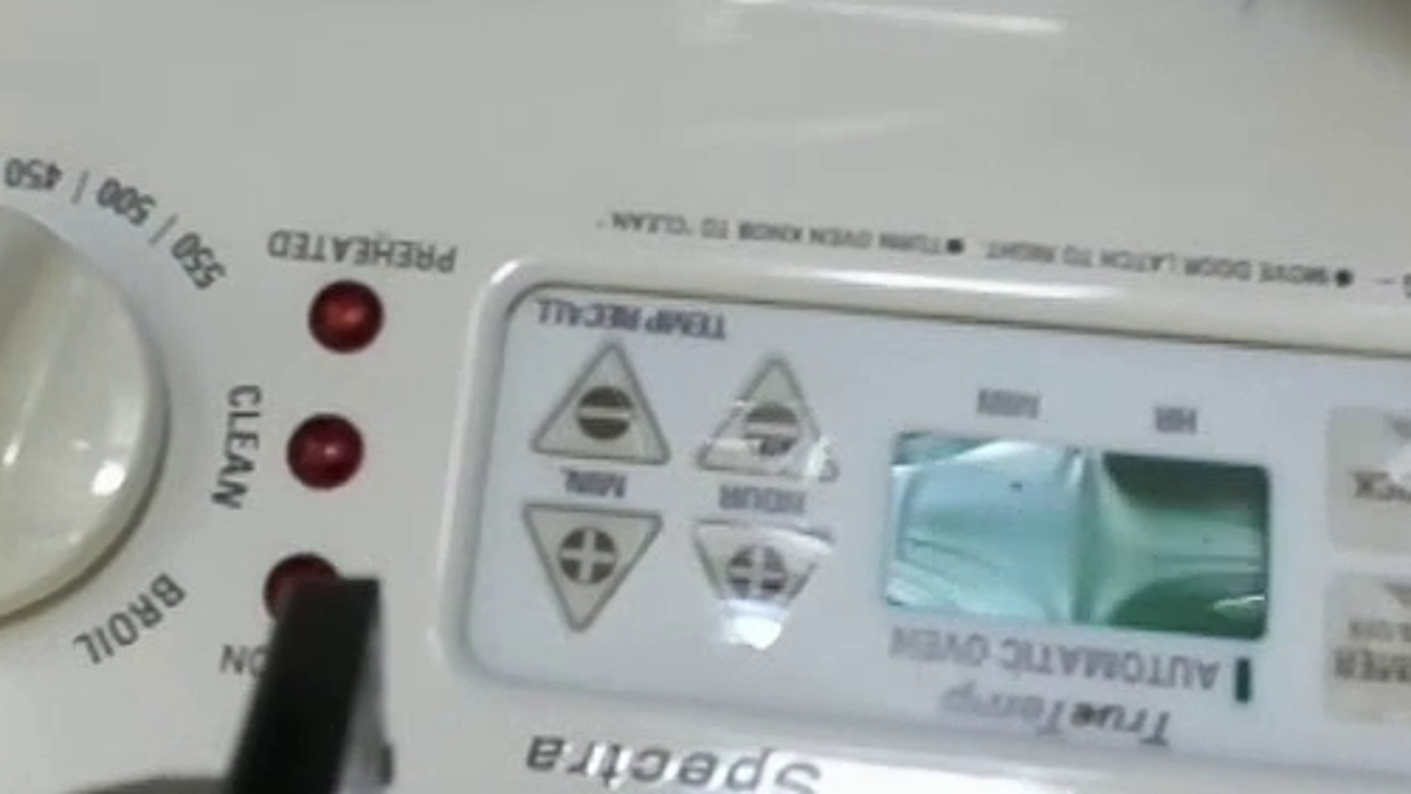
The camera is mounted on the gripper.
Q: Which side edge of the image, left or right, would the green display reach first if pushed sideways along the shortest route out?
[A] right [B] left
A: A
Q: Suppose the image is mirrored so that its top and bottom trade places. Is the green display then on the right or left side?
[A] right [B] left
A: A
